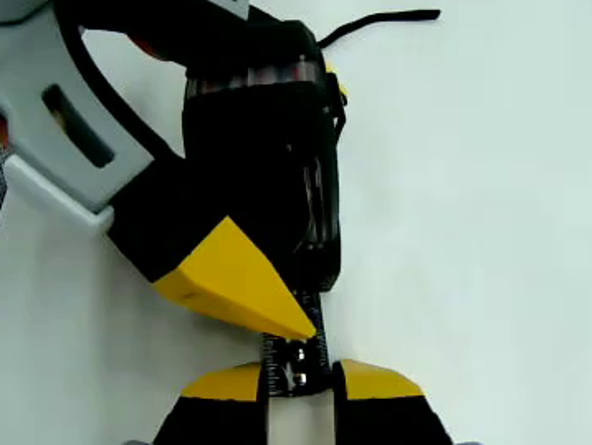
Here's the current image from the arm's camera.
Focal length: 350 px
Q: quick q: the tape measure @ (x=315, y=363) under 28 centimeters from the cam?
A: Yes
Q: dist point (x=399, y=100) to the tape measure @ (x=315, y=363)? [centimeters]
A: 14.7
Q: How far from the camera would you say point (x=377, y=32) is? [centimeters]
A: 21.7
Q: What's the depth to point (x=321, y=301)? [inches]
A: 5.4
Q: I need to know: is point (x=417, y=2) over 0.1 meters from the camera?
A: Yes
